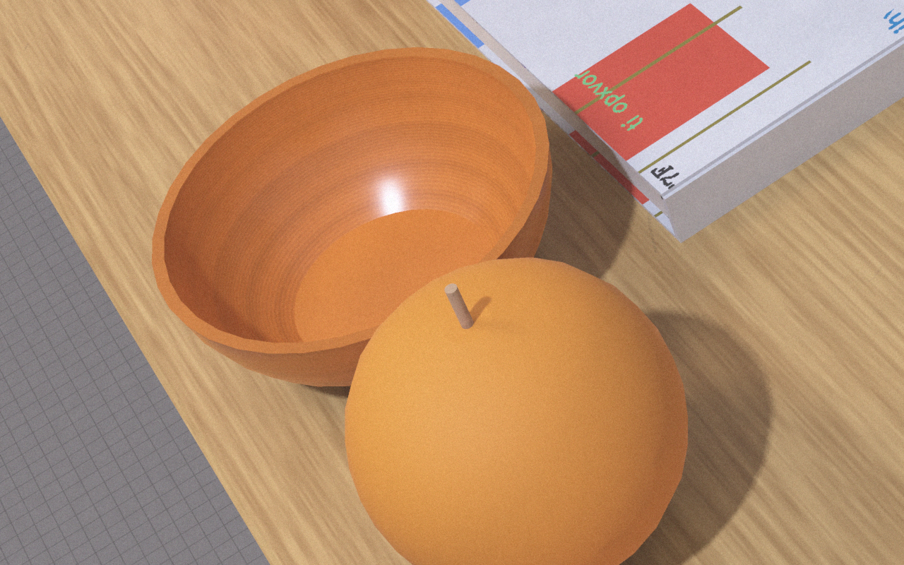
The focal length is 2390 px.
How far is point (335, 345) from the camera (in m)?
0.501
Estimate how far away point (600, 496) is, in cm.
44.7
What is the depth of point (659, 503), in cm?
46.1
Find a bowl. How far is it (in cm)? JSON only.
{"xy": [349, 205], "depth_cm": 57.3}
